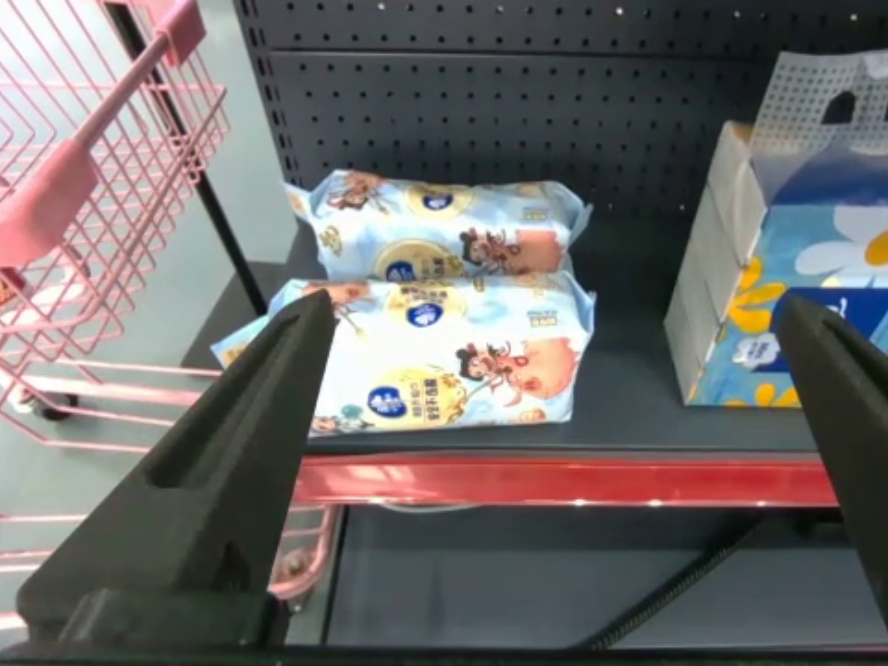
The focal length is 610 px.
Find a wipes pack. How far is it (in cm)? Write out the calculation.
Location: (404, 230)
Opposite edges: (313, 225), (583, 225)
Size in the image = 583 - 313 = 270 px
Real size ≈ 22.1 cm
Distance from the camera = focal length · real size / size in the image = 610 · 22.1 / 270 = 49.9 cm
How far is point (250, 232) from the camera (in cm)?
138.2
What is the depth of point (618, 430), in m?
0.475
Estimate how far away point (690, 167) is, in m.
0.599
